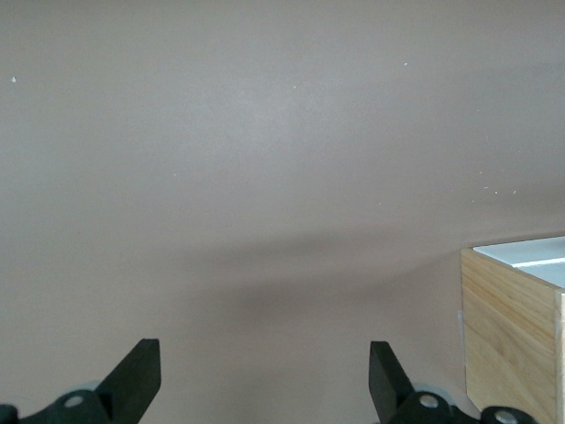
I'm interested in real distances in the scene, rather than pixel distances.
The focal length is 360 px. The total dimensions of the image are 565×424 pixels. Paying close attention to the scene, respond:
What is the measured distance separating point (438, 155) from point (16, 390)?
0.77m

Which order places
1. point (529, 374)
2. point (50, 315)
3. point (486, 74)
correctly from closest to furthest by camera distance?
point (529, 374) → point (486, 74) → point (50, 315)

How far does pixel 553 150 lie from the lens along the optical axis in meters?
0.54

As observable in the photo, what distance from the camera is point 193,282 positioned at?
1.830ft

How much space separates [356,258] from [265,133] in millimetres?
237

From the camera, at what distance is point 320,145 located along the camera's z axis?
53.1 cm

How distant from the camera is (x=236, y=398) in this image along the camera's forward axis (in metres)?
0.59

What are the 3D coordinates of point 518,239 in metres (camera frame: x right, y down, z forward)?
(0.378, 0.043, 0.556)

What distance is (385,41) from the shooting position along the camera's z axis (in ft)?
1.68

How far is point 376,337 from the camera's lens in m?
0.57

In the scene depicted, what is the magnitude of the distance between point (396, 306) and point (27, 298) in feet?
1.91

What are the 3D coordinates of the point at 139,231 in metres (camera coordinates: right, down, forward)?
(-0.218, 0.030, 0.546)

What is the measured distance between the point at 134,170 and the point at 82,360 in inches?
12.62

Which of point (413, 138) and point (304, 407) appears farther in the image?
point (304, 407)

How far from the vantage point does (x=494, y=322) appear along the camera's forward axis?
1.584ft

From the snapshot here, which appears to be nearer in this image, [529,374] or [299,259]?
[529,374]

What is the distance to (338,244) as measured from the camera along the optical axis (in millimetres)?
552

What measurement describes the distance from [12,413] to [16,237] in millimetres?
554

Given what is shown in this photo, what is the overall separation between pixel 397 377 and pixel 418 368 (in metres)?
0.54

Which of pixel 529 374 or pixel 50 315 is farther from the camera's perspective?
pixel 50 315

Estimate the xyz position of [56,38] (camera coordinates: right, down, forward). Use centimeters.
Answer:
(-32.0, -24.6, 50.6)

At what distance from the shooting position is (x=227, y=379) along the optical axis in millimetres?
581

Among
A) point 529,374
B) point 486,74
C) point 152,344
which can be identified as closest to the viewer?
point 152,344
